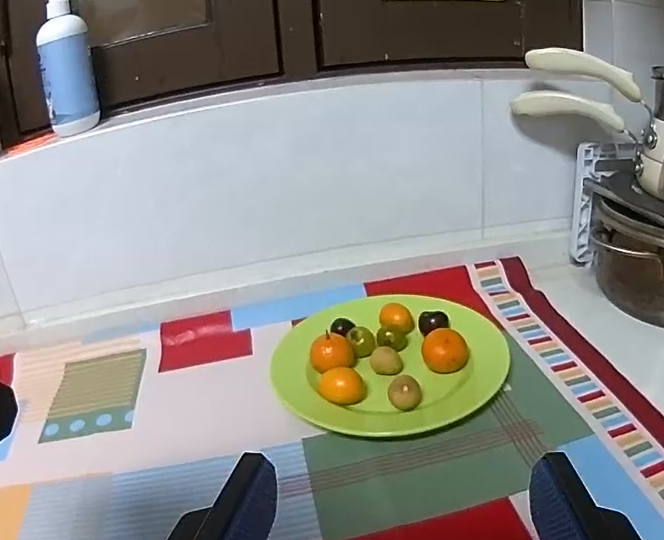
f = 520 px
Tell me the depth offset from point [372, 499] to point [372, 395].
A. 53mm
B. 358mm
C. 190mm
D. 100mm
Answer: D
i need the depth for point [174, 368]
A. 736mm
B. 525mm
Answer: B
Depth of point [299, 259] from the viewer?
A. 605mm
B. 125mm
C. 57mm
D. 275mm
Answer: A
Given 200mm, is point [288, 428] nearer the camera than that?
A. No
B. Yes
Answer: A
